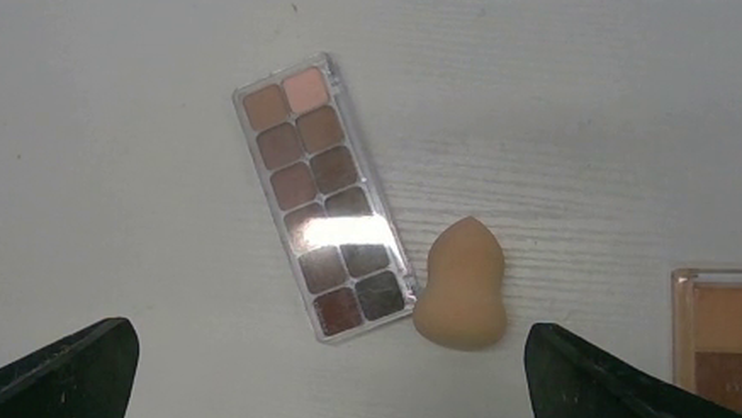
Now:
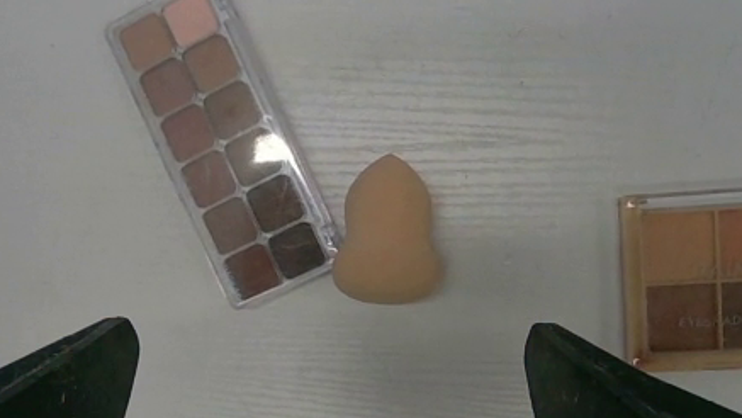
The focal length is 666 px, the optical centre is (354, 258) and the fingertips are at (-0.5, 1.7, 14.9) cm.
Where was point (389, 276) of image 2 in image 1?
[461, 323]
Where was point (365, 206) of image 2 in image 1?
[445, 259]
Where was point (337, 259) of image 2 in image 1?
[415, 305]
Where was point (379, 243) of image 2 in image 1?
[455, 292]
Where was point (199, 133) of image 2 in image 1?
[303, 187]
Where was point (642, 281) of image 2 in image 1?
[692, 346]
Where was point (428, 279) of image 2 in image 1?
[496, 329]
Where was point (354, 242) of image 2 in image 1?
[432, 289]
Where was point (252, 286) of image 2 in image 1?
[337, 324]
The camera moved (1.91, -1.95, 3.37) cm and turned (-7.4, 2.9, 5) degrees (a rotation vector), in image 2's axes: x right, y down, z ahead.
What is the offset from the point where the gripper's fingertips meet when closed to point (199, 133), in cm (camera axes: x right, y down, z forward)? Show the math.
Same point in image 1: (303, 187)
Lens distortion: small
With the camera's turn undone = (303, 187) rotated by (7.4, -2.9, -5) degrees = (257, 104)
Disparity in x = 257 − 199 = 58 px
Pixels from centre = 257 − 354 = -97 px
Depth = (focal length × move right − pixels from centre × move ahead) / disparity = (666 × 1.91 − (-97) × 3.37) / 58 = (1272.06 − (-326.89)) / 58 = 1598.95 / 58 = 27.6 cm
Right of the camera = (x − centre x) × depth / focal length = (199 − 354) × 27.6 / 666 = -6.4 cm
Down from the camera = (y − centre y) × depth / focal length = (133 − 258) × 27.6 / 666 = -5.2 cm
From the fingertips = (right, down, depth) − fingertips = (-6.4, -5.2, 27.6) − (-0.5, 1.7, 14.9) = (-5.9, -6.9, 12.7) cm
Would closing now pinch that exact spot? no
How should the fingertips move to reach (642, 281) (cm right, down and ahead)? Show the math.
Same point in image 1: (692, 346)
Lens distortion: small
With the camera's turn undone = (692, 346) rotated by (7.4, -2.9, -5) degrees = (651, 231)
Disparity in y = 231 − 281 = -50 px
Pixels from centre = 231 − 258 = -27 px
Depth = (focal length × move down − pixels from centre × move ahead) / disparity = (666 × (-1.95) − (-27) × 3.37) / (-50) = (-1298.7 − (-90.99)) / (-50) = -1207.71 / (-50) = 24.2 cm
Right of the camera = (x − centre x) × depth / focal length = (642 − 354) × 24.2 / 666 = 10.5 cm
Down from the camera = (y − centre y) × depth / focal length = (281 − 258) × 24.2 / 666 = 0.8 cm
From the fingertips = (right, down, depth) − fingertips = (10.5, 0.8, 24.2) − (-0.5, 1.7, 14.9) = (11.0, -0.9, 9.3) cm
Would closing now pinch that exact spot? no
